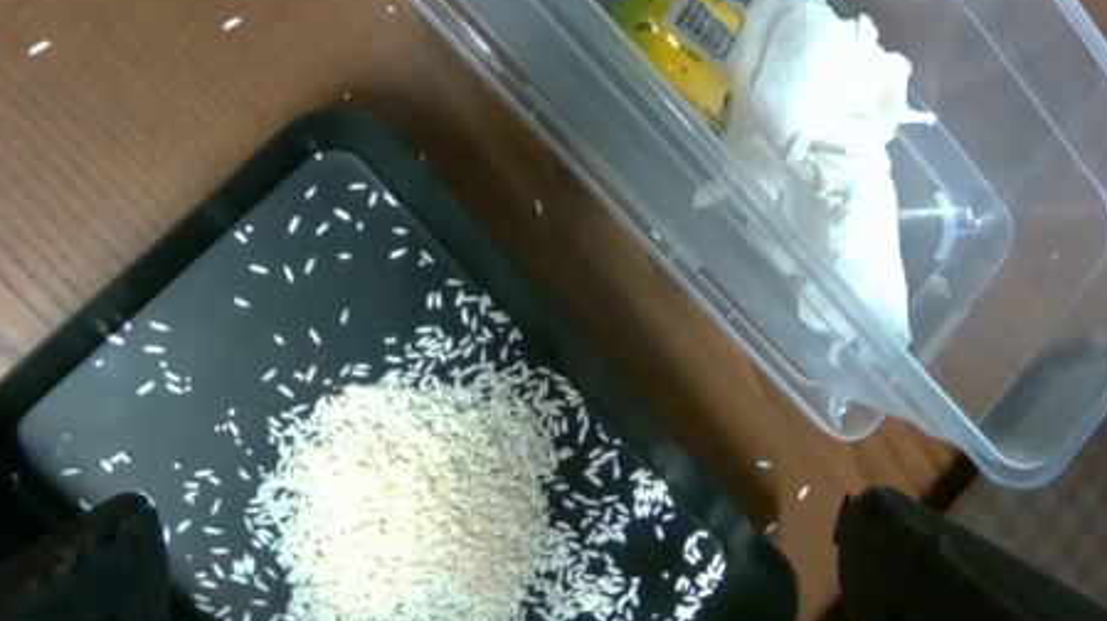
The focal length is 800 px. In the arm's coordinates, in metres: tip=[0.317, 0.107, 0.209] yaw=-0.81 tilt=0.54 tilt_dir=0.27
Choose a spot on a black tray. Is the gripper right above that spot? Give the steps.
Black tray: at (65, 412)
Spot straight below the gripper: (336, 346)
Gap right in the picture ≈ -0.094 m
Gap up in the picture ≈ -0.022 m
Picture right, in the arm's axes = (cos(yaw), sin(yaw)) = (cos(-0.81), sin(-0.81)) = (0.689, -0.724)
Picture up, in the arm's axes = (-sin(yaw), cos(yaw)) = (0.724, 0.689)
Move = gap right · picture right + gap up · picture up = -0.094 · (0.689, -0.724) + (-0.022) · (0.724, 0.689) = (-0.081, 0.053) m
New position = tip + move = (0.317, 0.107) + (-0.081, 0.053) = (0.236, 0.160) m
Length of the move = √((-0.081)² + 0.053²) = 0.097 m
Lined up (within 0.02 m)? 0.097 ≥ 0.02, so no
